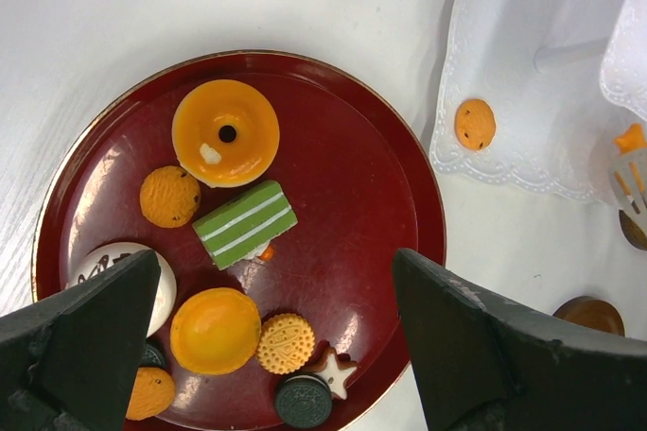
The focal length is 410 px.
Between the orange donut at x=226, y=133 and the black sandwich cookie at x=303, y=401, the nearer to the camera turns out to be the orange donut.
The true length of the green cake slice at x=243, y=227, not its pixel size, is 6 cm.
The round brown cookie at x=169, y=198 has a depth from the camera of 28 cm.
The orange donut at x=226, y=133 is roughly 7 cm across.
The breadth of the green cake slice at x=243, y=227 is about 4 cm.
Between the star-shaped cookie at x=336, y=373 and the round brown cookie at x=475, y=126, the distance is 24 cm.
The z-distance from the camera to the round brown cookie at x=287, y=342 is 32 cm.
